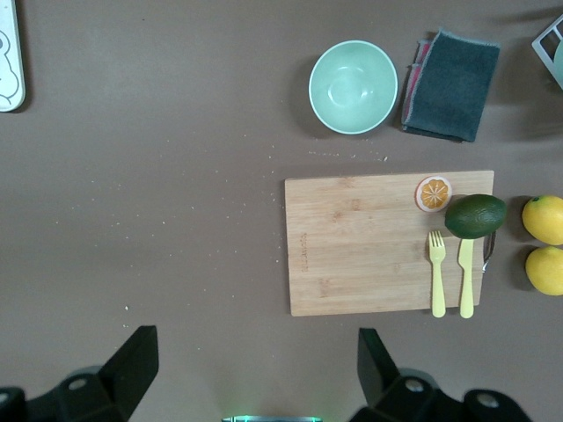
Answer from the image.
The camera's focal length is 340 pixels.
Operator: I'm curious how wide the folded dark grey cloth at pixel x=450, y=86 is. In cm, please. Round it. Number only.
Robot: 12
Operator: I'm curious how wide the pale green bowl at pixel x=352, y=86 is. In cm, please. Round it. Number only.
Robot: 12
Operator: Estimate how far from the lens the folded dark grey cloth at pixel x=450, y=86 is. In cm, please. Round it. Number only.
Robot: 49
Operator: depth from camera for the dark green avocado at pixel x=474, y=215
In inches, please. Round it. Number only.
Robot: 19
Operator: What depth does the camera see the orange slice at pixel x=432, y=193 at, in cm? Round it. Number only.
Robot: 53
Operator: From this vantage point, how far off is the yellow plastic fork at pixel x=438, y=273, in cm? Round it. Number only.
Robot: 57
